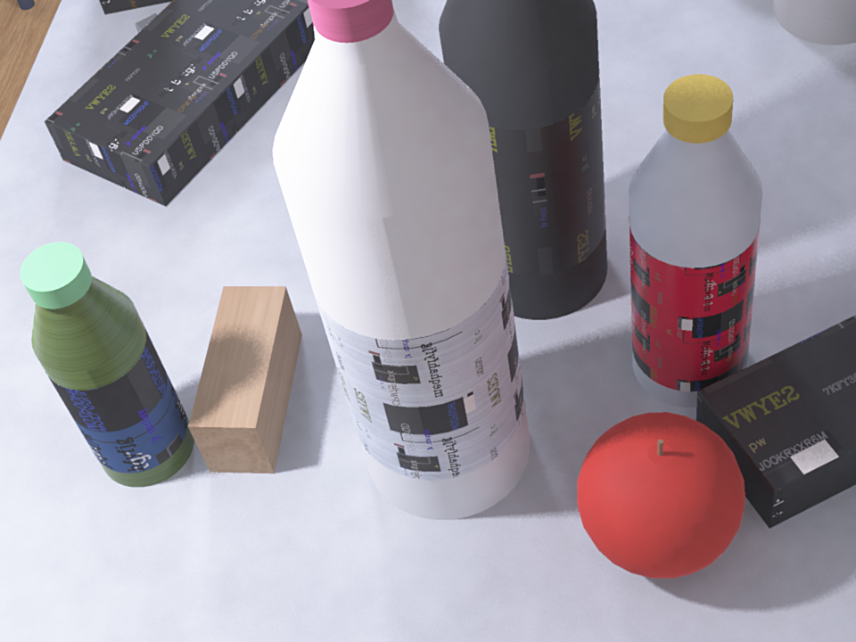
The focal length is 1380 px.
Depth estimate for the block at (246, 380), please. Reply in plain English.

Approximately 72.6 cm.

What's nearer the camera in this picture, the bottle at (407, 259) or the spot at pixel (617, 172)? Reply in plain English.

The closer one is the bottle at (407, 259).

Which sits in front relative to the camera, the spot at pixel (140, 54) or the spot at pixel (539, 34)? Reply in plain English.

The spot at pixel (539, 34) is closest.

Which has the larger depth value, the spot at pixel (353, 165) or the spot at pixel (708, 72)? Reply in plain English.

The spot at pixel (708, 72) is the more distant one.

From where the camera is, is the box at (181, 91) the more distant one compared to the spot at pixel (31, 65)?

no

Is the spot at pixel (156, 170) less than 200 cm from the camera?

yes

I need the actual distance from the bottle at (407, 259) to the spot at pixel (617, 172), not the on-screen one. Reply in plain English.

About 32.7 cm apart.

